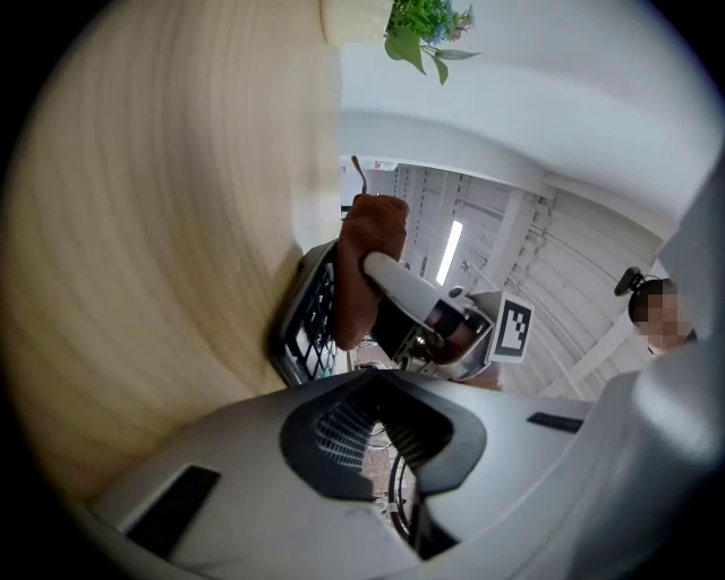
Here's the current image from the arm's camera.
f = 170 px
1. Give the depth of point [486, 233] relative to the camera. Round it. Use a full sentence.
Point [486, 233] is at a depth of 2.45 metres.
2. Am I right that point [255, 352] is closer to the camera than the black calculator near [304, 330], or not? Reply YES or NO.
YES
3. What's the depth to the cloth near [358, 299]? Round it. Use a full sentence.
The cloth near [358, 299] has a depth from the camera of 0.15 metres.
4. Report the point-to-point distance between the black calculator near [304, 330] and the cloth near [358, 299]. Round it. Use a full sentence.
Measured in 3D, the distance from the black calculator near [304, 330] to the cloth near [358, 299] is 0.06 metres.
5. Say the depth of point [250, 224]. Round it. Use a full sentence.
Seen from the camera, point [250, 224] lies at a depth of 0.07 metres.
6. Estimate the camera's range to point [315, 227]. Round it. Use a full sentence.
From where the picture was taken, point [315, 227] is about 0.21 metres away.
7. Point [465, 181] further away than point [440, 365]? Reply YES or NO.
YES
